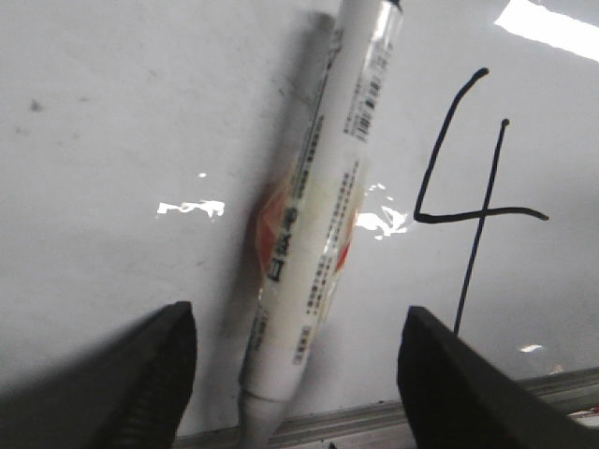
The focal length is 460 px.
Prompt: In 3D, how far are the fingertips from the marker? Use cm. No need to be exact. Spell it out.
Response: three centimetres

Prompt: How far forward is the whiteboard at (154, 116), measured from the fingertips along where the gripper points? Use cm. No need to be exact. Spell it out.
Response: two centimetres

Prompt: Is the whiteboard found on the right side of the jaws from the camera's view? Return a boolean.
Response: false

